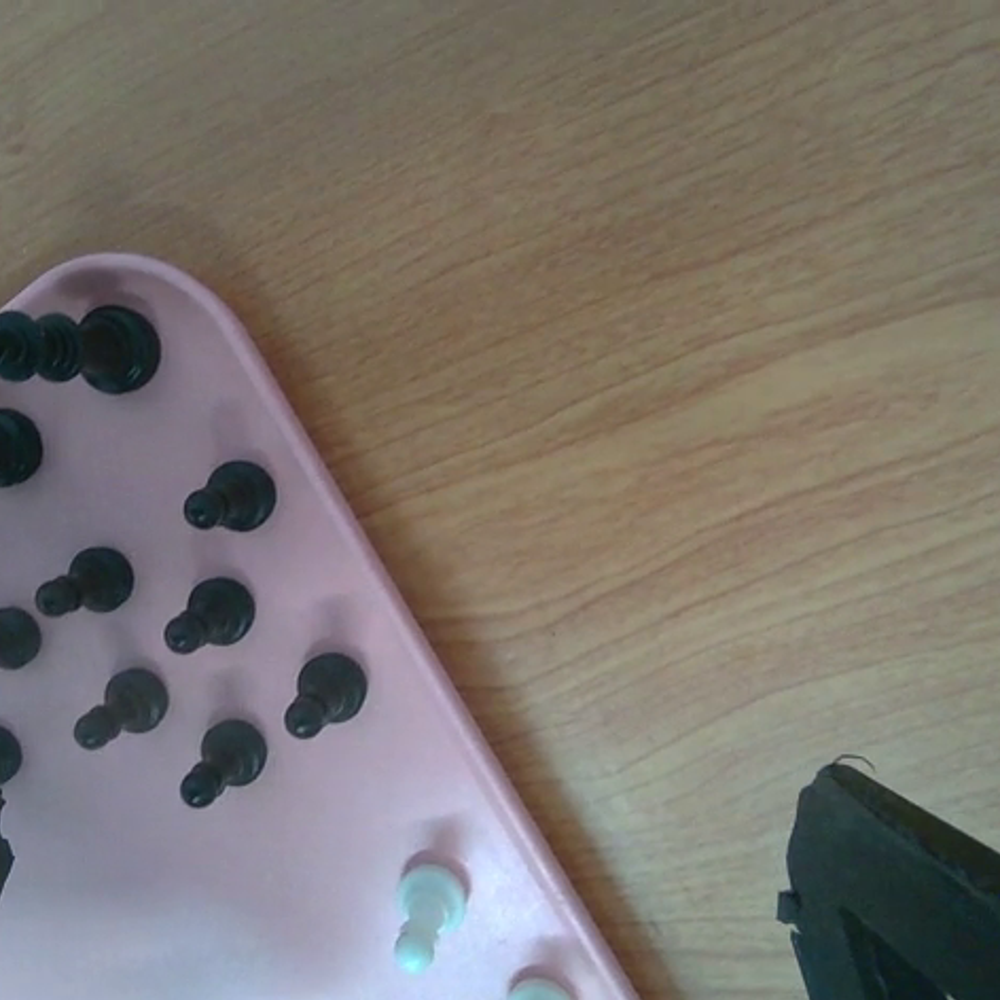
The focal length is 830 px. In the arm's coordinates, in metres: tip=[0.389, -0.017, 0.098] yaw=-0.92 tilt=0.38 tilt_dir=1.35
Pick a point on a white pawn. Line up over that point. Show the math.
White pawn: pixel (431, 895)
Going straight down, the gripper lands at: (506, 603)
Gap right in the image ≈ -0.014 m
Gap up in the image ≈ -0.067 m
Image right, in the arm's axes = (cos(yaw), sin(yaw)) = (cos(-0.92), sin(-0.92)) = (0.606, -0.796)
Image up, in the arm's axes = (-sin(yaw), cos(yaw)) = (0.796, 0.606)
Move = gap right * image right + gap up * image up = -0.014 * (0.606, -0.796) + (-0.067) * (0.796, 0.606) = (-0.062, -0.029) m
New position = tip + move = (0.389, -0.017) + (-0.062, -0.029) = (0.327, -0.046) m
Length of the move = sqrt((-0.062)^2 + (-0.029)^2) = 0.068 m
Already lined up (within 0.02 m)? 0.068 >= 0.02, so no
